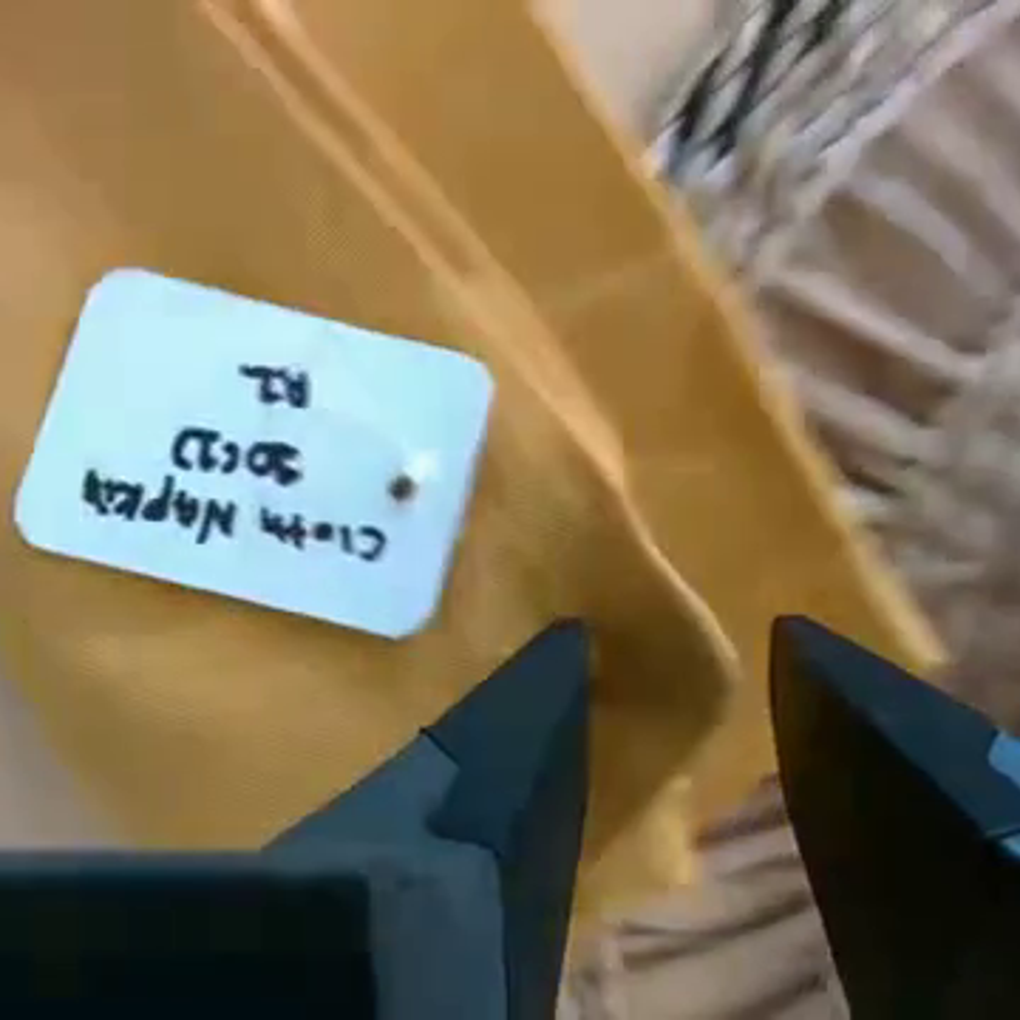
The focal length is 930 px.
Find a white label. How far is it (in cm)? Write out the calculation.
Pixel: (293, 534)
Edge pixels: (218, 592), (291, 313)
Size in the image = √((291 - 218)² + (592 - 313)²) = 288 px
Actual size ≈ 3.8 cm
Depth = focal length · actual size / size in the image = 930 · 3.8 / 288 = 12.3 cm
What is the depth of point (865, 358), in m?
0.150
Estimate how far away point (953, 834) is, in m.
0.062
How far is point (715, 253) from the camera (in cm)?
14.4
